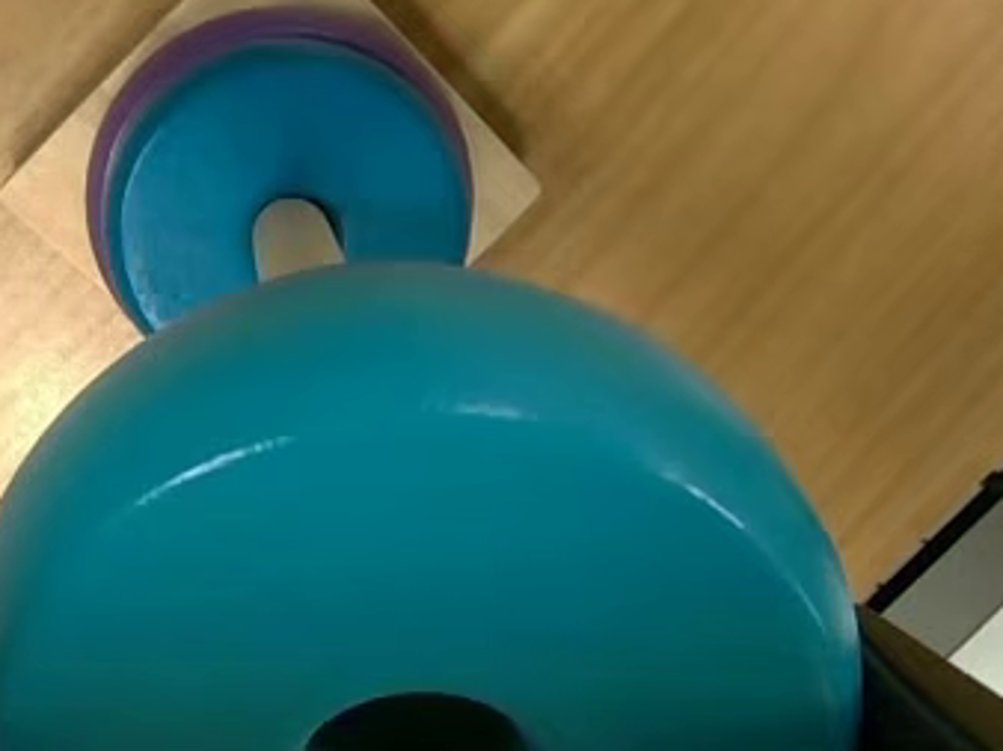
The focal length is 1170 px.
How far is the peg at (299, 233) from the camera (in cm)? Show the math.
Actual size ~ 1.4 cm
Opposite edges: (253, 245), (331, 226)
Apparent size = sqrt((331 - 253)**2 + (245 - 226)**2) = 80 px
Depth = focal length * actual size / apparent size = 1170 * 1.4 / 80 = 20.5 cm
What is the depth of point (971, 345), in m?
0.31
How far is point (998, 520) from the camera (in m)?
0.36
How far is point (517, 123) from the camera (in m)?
0.27
